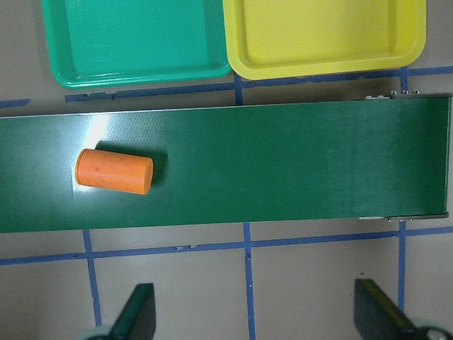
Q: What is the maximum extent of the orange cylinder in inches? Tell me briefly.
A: The real-world length of the orange cylinder comes to approximately 3.5 inches.
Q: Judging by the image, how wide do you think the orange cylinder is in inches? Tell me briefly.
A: The orange cylinder measures 1.7 inches across.
